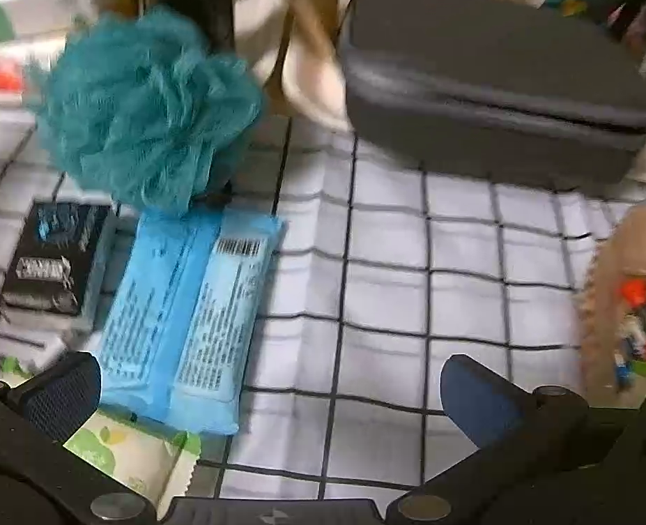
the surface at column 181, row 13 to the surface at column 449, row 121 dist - 0.182m.
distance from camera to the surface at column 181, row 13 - 0.301m.
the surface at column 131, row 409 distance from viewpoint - 0.220m.
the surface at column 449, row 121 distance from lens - 0.276m.
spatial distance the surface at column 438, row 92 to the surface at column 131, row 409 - 0.221m.
